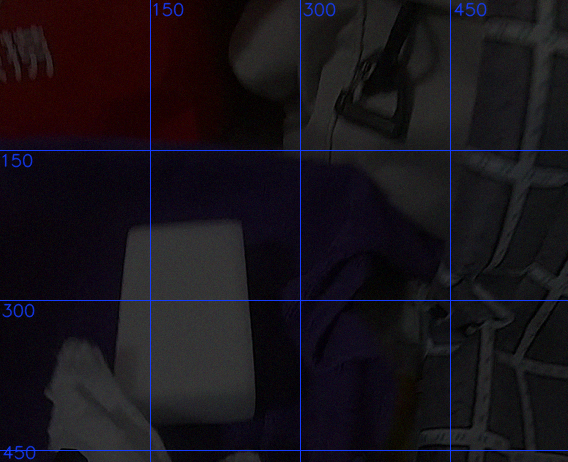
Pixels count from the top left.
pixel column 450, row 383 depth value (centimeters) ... 15
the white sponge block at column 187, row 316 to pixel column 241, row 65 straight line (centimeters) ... 13
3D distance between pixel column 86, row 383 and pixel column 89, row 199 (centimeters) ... 12
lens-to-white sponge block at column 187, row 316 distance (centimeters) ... 16
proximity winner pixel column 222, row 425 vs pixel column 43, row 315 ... pixel column 222, row 425
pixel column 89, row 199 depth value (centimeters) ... 23
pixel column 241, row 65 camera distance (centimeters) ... 23
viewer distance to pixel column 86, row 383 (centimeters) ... 15
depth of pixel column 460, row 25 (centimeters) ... 17
